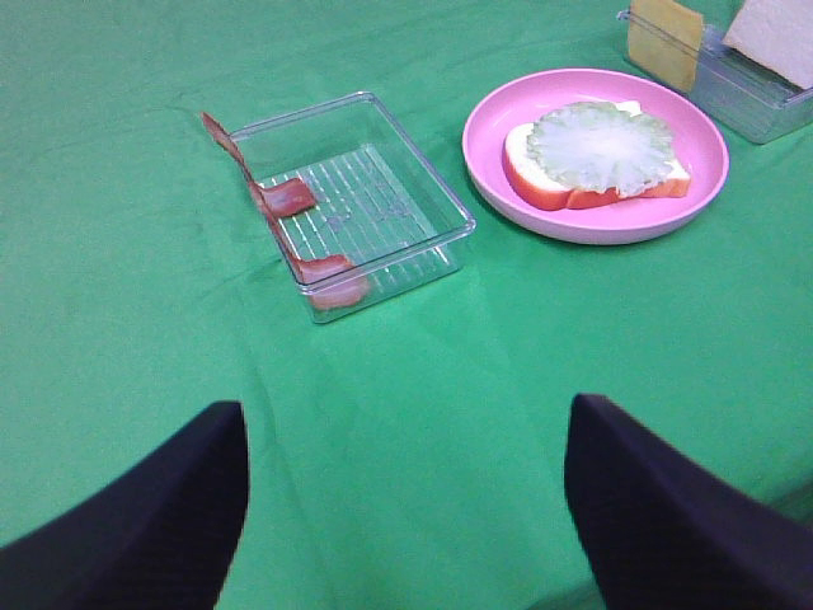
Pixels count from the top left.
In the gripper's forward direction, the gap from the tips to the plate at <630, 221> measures 14.6 inches.
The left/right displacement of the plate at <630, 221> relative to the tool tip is 7.2 inches to the right.
